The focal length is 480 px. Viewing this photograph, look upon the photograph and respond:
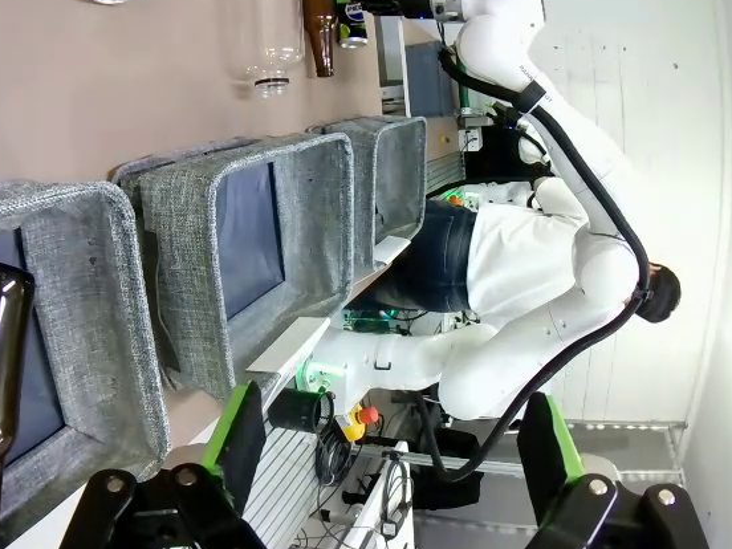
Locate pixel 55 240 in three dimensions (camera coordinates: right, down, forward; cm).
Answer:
(-21.9, -2.5, 29.0)

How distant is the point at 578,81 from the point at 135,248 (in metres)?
3.44

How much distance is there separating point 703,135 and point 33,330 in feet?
12.24

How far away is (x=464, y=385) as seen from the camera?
2.711 feet

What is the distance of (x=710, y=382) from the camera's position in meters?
3.02

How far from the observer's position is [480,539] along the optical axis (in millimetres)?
2915

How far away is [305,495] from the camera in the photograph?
98.6 cm

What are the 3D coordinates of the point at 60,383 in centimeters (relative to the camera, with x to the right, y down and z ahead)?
(-23.2, 8.2, 30.8)

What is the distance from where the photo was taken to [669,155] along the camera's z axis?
288.1 cm

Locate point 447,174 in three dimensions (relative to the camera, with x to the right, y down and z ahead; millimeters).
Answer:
(395, -486, 2277)

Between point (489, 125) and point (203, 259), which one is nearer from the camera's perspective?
point (203, 259)

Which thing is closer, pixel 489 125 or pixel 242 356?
pixel 242 356

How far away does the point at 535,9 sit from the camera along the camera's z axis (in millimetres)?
622

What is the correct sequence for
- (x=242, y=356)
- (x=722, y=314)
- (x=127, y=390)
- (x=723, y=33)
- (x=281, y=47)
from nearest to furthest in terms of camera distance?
(x=127, y=390) < (x=242, y=356) < (x=281, y=47) < (x=723, y=33) < (x=722, y=314)

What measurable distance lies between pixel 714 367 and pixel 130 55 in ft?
13.17

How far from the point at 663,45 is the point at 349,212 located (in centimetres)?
329.7

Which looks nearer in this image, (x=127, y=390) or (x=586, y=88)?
(x=127, y=390)

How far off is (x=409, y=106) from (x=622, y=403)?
3.25m

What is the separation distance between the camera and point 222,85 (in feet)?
1.64

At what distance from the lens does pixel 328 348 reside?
969mm

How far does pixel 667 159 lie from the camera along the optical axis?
113.93 inches

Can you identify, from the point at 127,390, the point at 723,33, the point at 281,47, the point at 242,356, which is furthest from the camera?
the point at 723,33

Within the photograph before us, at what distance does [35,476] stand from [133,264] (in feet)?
0.61
